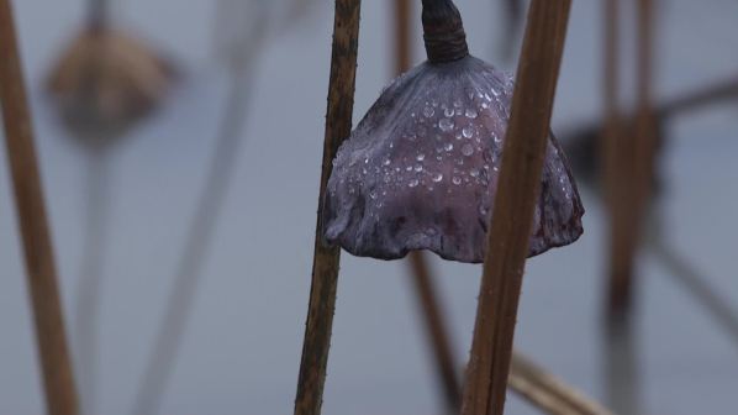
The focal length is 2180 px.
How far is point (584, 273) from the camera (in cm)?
136.7
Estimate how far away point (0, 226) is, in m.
1.408
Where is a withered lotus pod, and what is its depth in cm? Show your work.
Pixel: (107, 85)
Edges: (61, 116), (154, 53)
Apparent size = √((154 - 61)² + (116 - 53)²) = 112 px
Real size ≈ 8.0 cm
Depth = focal length × real size / apparent size = 2180 × 8.0 / 112 = 155.7 cm
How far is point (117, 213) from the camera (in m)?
1.452
